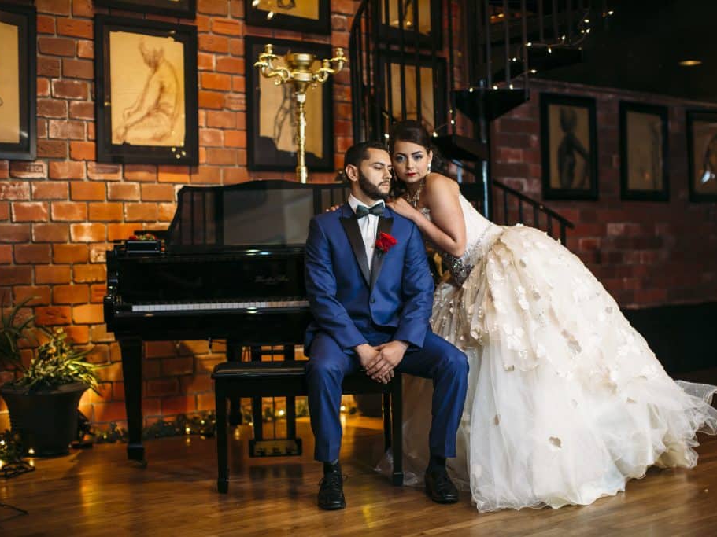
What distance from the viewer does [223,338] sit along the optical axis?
4023 millimetres

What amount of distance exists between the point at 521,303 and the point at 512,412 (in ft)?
1.47

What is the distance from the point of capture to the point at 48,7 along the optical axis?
4.80 meters

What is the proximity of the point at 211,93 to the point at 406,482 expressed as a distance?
9.17 feet

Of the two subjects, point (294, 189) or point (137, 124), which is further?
point (137, 124)

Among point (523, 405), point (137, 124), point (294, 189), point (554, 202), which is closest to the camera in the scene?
point (523, 405)

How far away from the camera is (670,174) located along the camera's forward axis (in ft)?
27.1

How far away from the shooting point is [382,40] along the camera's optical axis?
5.97 m

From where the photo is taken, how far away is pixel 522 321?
347 centimetres

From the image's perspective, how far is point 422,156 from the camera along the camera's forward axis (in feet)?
12.0

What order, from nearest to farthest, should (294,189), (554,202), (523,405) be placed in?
(523,405), (294,189), (554,202)

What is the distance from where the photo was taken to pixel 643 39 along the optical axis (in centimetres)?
605

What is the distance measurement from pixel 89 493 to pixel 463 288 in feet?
5.79

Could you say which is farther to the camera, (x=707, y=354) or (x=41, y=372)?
(x=707, y=354)

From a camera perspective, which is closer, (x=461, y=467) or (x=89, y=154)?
(x=461, y=467)

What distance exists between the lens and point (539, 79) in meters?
7.12

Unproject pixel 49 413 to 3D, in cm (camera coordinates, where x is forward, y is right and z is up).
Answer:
(444, -153, -72)

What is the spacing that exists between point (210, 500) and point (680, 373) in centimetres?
471

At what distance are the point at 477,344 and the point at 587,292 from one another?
546 millimetres

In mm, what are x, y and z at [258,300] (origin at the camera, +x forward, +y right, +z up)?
(3968, -444, -143)

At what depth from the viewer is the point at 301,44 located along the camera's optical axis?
5591mm

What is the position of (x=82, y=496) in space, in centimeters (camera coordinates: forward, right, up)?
(364, -112, -93)

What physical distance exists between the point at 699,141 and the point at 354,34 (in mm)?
4389
